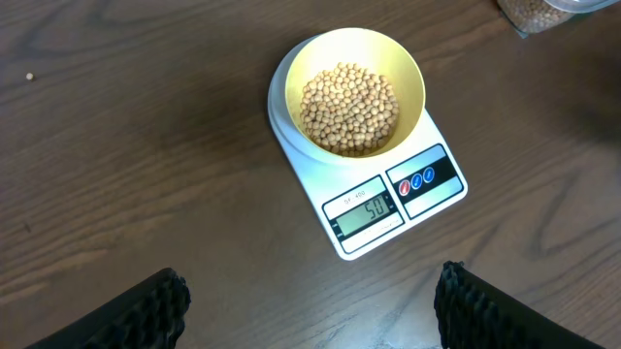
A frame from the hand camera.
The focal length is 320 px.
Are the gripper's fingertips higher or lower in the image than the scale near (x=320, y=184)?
lower
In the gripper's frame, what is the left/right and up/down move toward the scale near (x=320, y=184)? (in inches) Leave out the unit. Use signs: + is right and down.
0.3, 2.9
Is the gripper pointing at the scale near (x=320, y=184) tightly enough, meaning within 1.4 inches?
no
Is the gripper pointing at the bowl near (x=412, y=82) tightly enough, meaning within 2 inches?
no
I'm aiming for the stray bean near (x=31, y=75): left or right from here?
left
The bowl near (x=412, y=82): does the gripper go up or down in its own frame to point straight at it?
up
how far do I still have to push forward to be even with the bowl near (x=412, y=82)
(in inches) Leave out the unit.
8.5
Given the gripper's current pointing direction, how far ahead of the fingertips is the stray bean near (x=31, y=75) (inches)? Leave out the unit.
11.3
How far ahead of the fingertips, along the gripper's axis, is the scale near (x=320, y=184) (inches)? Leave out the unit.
8.0
